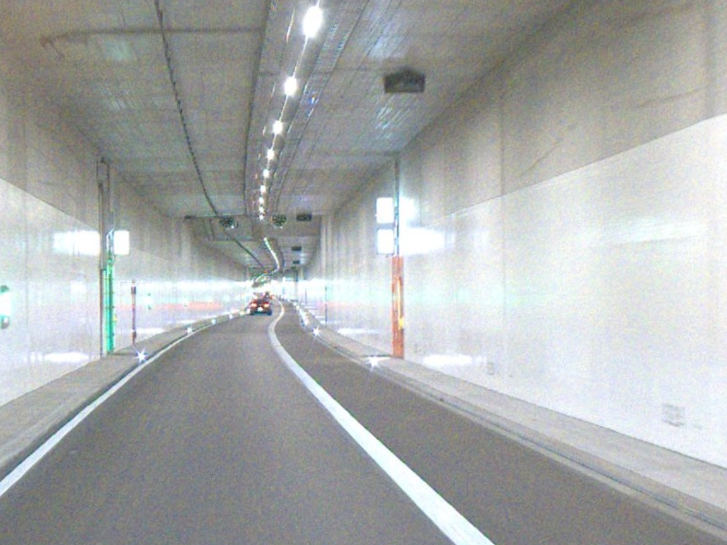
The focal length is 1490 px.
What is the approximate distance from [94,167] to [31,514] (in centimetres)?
2478

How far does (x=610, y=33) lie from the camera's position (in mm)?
17381

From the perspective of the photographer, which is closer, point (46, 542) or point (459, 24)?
point (46, 542)

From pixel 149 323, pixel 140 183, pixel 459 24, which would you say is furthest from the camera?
pixel 149 323

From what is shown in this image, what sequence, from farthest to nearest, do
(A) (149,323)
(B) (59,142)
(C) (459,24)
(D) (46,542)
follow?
(A) (149,323) → (B) (59,142) → (C) (459,24) → (D) (46,542)

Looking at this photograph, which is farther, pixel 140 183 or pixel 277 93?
pixel 140 183

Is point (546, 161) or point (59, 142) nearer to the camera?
point (546, 161)

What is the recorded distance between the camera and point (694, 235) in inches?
565

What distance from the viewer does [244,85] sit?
24842mm

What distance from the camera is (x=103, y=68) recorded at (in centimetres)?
2277

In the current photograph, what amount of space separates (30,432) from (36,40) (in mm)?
5694

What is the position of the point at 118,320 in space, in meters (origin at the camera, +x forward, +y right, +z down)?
(41.74, -6.92, 1.29)

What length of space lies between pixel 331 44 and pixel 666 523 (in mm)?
10545

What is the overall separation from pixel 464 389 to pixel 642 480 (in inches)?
514

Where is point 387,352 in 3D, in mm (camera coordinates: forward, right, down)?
(41163, 635, 2094)

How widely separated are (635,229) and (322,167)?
24.5m

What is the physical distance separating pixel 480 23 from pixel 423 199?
13.9 meters

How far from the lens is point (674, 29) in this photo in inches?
589

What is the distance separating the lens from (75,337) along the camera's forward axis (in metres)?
30.3

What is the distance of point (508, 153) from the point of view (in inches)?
921

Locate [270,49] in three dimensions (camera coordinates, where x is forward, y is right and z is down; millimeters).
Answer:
(20383, -1277, -2918)

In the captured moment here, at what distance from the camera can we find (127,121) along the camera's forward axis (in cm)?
2942

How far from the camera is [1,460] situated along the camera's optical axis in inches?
553
